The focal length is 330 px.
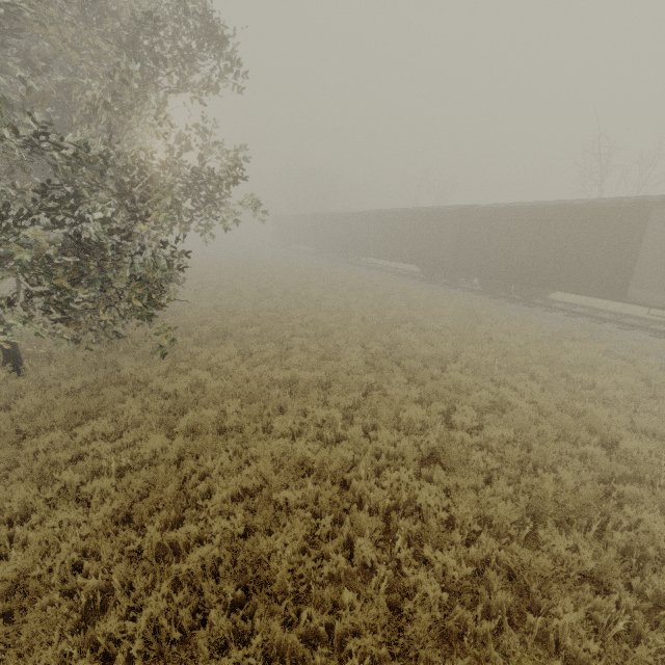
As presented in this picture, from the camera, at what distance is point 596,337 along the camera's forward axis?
13.0 m

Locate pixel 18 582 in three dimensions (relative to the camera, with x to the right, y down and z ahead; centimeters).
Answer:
(-414, 329, 438)

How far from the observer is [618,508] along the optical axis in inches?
231

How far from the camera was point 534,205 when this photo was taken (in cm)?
1534

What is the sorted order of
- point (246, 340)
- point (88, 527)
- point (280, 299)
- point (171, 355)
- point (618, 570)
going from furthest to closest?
point (280, 299)
point (246, 340)
point (171, 355)
point (88, 527)
point (618, 570)

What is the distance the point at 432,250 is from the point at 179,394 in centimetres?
1816

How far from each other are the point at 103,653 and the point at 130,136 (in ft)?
38.2

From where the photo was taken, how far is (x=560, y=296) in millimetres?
18984

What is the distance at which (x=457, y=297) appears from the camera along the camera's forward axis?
19.5 meters

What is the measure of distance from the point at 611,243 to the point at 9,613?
61.2ft

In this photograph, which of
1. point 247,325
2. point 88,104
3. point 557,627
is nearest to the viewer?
point 557,627

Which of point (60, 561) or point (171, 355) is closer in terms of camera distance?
point (60, 561)

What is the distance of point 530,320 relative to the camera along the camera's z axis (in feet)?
50.0

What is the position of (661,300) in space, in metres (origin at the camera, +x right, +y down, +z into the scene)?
(12.48, -1.20, 12.62)

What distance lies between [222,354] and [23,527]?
6.46 meters

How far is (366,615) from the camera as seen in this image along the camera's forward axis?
3.97m

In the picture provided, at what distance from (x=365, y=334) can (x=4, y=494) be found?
1049cm

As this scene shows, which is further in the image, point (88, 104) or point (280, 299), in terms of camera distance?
point (280, 299)

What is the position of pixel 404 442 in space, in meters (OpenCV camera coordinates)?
(1.51, 2.29, 6.93)

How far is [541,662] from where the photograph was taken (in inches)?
150

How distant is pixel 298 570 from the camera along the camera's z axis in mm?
4402

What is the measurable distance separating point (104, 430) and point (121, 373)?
287 centimetres

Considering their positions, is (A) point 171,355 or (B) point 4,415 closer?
(B) point 4,415
